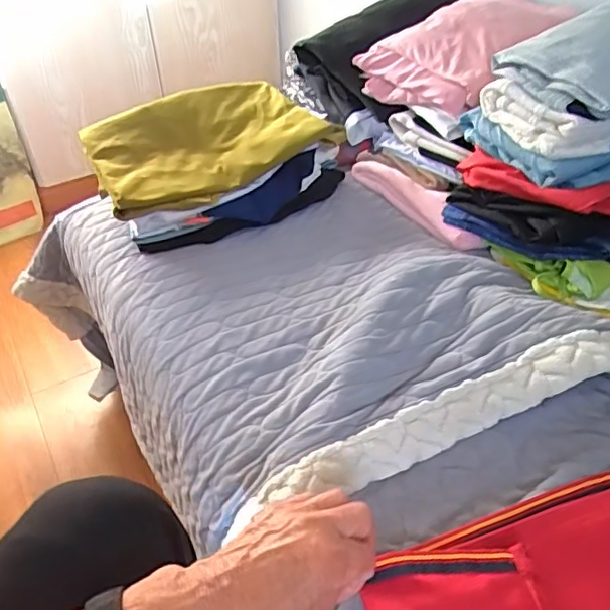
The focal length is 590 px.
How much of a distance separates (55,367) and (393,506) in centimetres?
90.8

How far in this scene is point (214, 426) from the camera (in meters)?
0.566

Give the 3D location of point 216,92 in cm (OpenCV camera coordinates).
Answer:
(-13.4, -32.4, 89.3)

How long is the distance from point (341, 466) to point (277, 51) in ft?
5.625

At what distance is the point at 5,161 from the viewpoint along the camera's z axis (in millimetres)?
1501

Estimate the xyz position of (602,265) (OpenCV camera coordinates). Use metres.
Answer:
(0.316, -0.042, 0.624)

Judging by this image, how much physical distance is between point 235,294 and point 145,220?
15.9 centimetres

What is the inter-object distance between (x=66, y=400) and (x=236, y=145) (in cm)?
61.8

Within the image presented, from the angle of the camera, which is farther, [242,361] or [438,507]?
[242,361]

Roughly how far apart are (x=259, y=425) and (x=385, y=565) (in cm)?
17.0

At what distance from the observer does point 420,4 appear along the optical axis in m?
0.861

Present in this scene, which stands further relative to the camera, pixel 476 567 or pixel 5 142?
pixel 5 142

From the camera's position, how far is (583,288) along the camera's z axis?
63.3cm

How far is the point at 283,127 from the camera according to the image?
31.55 inches

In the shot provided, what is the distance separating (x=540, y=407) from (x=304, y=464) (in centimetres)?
23.0

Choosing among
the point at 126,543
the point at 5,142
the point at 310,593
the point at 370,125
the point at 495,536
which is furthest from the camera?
the point at 5,142

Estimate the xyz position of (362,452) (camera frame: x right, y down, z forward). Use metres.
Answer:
(0.049, 0.124, 0.492)

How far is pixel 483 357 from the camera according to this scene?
21.85 inches

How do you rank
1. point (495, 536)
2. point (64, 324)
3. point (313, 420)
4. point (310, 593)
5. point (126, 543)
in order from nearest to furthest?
point (310, 593) < point (126, 543) < point (495, 536) < point (313, 420) < point (64, 324)

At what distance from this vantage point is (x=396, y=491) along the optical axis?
493mm

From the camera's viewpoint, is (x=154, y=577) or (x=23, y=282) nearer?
(x=154, y=577)

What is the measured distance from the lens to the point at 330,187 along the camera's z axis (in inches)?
33.12

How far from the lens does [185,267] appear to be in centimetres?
73.3
